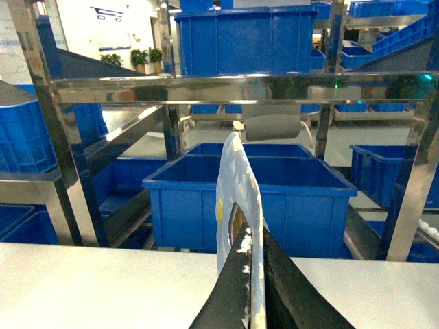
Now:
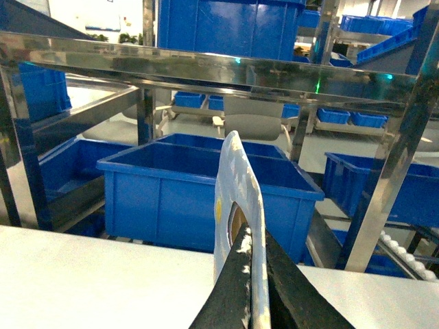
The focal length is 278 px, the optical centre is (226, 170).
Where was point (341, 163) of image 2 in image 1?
[367, 155]
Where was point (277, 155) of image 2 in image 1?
[303, 154]
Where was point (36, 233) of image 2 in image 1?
[98, 250]
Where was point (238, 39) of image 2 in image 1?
[257, 51]
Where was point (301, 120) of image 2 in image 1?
[322, 115]
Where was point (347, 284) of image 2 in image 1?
[390, 273]
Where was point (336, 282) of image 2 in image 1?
[379, 272]
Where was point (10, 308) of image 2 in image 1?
[92, 317]
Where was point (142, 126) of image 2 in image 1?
[169, 139]
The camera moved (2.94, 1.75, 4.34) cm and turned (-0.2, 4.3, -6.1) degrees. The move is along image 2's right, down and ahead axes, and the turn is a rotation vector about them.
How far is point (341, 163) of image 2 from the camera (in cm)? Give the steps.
In image 1: (367, 155)
Lens distortion: small
Without the rotation = (367, 155) rotated by (0.2, -4.3, 6.1) degrees = (343, 168)
Parallax in y = 168 - 163 = 5 px, too small to triangulate
Estimated depth ≈ 101.1 cm
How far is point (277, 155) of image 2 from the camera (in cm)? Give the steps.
In image 1: (303, 154)
Lens distortion: small
Without the rotation = (303, 154) rotated by (0.2, -4.3, 6.1) degrees = (282, 160)
Parallax in x = 282 - 277 = 5 px, too small to triangulate
Estimated depth ≈ 106.1 cm
